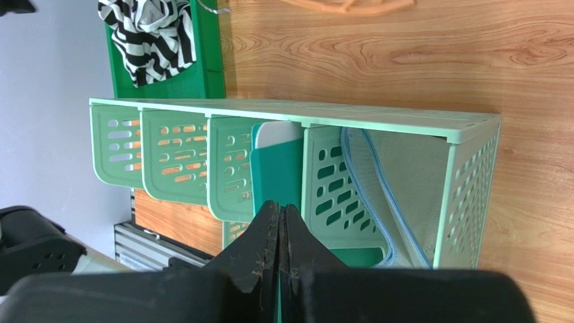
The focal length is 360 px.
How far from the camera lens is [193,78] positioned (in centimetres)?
64.0

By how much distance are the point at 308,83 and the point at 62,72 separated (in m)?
0.522

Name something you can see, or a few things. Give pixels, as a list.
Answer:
- hanger (323, 4)

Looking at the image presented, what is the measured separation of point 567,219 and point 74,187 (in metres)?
0.842

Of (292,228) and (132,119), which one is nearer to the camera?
(292,228)

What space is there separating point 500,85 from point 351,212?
0.786 feet

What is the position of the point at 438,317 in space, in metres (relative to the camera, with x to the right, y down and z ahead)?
(0.013, 0.014, 0.031)

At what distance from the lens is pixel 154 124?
12.13 inches

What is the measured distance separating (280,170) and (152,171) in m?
0.160

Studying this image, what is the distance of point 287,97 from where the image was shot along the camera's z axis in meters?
0.540

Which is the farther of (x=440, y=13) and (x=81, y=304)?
(x=440, y=13)

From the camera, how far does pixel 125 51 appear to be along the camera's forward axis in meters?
0.635

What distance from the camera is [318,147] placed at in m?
0.225

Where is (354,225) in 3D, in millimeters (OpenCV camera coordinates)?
(55, 52, 293)

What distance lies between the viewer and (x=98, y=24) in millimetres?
755

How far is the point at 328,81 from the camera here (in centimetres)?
50.0

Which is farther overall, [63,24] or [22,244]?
[63,24]

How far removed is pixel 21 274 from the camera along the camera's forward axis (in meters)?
0.352
